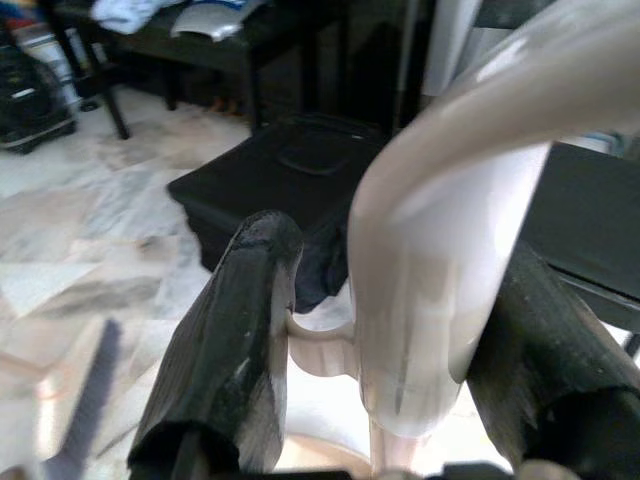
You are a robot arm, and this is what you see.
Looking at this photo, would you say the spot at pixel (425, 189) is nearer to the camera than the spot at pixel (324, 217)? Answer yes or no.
yes

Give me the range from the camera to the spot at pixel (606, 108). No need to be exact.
5 cm

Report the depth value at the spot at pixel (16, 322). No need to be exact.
94 cm

